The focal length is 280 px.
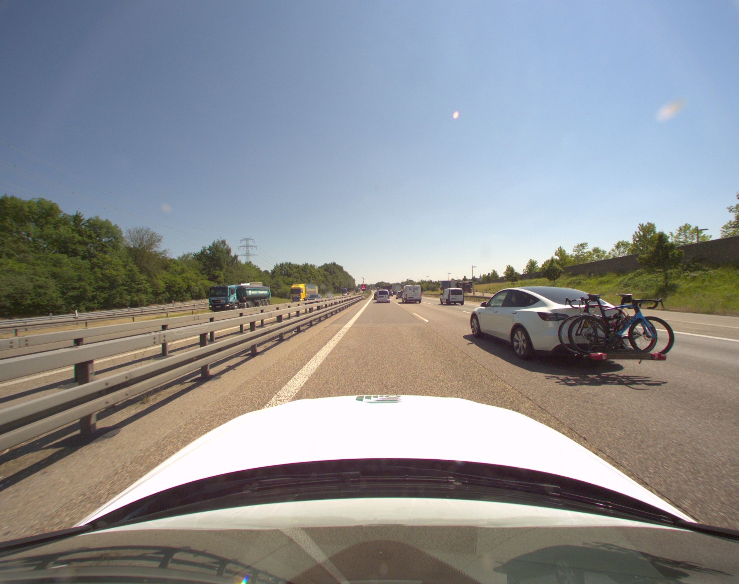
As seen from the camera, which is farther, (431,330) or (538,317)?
(431,330)

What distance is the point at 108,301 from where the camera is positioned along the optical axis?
133 ft

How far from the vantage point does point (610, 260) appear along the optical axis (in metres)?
38.2

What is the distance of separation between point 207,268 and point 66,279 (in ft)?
153

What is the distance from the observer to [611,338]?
4.46 meters

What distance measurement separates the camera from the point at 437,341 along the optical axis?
829 centimetres

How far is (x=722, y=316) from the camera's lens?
14455 mm

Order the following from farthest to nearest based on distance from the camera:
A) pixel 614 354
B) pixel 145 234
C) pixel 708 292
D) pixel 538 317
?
pixel 145 234, pixel 708 292, pixel 538 317, pixel 614 354

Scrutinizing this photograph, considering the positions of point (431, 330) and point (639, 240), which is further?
point (639, 240)

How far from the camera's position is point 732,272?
70.8ft

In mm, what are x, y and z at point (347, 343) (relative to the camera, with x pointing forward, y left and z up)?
(8430, 844, -1587)

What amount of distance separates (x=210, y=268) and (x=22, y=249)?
4611cm

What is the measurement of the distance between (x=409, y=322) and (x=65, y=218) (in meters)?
52.3

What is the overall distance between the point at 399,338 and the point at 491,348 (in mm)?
2897

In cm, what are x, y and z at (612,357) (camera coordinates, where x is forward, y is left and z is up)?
(412, -354, -98)

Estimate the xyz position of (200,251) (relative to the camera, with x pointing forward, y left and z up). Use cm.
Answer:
(7944, 4994, 1097)

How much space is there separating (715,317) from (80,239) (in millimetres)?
63698

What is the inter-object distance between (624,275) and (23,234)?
7597 centimetres

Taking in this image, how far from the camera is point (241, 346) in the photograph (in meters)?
5.61

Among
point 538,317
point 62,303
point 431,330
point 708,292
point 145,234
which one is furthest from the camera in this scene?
point 145,234

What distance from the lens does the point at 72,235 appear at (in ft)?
123

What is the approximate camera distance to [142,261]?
5150 cm
